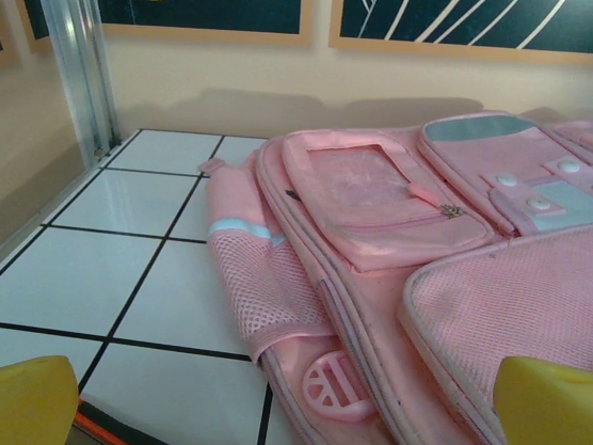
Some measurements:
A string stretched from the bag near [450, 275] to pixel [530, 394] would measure 142mm.
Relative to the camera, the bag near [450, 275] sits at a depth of 223mm.
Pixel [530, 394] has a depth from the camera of 85mm.
